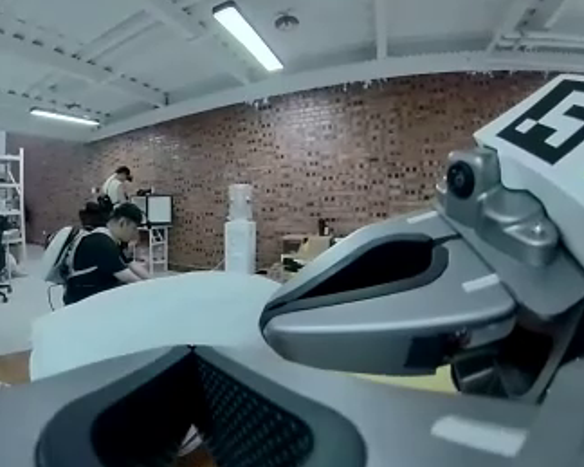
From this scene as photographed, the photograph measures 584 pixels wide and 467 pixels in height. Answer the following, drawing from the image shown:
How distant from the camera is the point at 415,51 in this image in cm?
296.0

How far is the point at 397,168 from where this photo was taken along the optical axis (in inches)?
116.18

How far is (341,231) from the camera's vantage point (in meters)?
3.07

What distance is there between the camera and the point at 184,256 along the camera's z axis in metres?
3.56

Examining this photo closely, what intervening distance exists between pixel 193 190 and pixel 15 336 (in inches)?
110.67

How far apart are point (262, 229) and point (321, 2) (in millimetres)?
2559

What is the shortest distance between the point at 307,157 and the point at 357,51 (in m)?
1.50

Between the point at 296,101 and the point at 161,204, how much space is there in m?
2.34

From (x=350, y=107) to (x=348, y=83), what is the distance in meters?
0.31

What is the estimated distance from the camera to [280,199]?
3262mm

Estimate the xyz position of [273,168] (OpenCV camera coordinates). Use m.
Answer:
(-0.207, -0.781, 3.301)

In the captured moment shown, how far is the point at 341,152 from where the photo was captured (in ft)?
10.17

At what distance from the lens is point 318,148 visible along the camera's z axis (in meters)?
3.17

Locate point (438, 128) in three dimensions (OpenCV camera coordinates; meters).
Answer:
(1.616, -1.051, 2.856)

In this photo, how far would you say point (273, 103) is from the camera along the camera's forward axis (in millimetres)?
3343

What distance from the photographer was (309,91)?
323.3 cm

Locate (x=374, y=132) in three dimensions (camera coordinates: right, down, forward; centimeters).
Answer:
(93.8, -107.7, 302.6)

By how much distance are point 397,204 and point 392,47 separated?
75.33 inches
